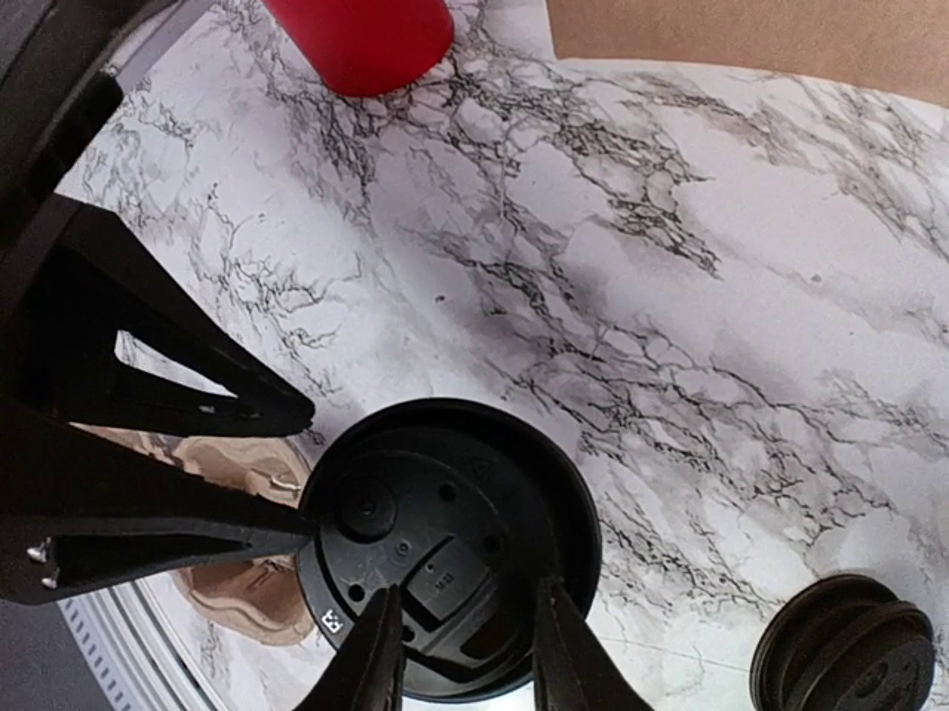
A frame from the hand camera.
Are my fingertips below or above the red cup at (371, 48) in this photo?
Below.
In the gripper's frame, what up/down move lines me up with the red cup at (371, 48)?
5.3 in up.
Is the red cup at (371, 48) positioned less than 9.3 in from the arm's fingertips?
Nope.
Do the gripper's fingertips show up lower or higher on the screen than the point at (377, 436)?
Lower.
